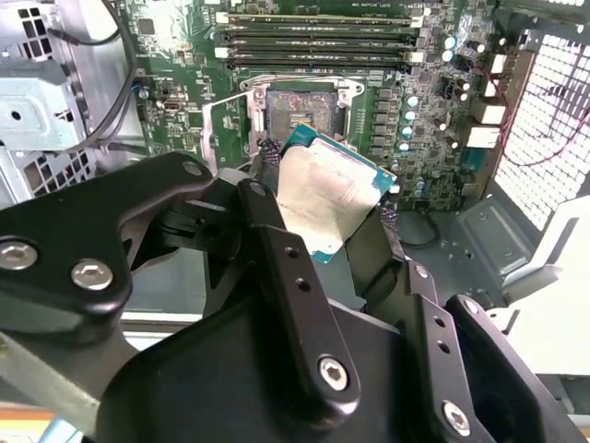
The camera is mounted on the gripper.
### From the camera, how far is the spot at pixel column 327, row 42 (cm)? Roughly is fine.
Approximately 28cm.

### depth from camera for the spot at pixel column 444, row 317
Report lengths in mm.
Approximately 95mm.

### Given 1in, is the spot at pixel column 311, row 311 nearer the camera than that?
No.

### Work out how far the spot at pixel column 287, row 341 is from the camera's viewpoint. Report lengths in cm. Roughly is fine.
Approximately 6cm.

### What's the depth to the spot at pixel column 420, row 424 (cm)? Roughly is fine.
Approximately 7cm.

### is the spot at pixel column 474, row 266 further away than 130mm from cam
Yes.

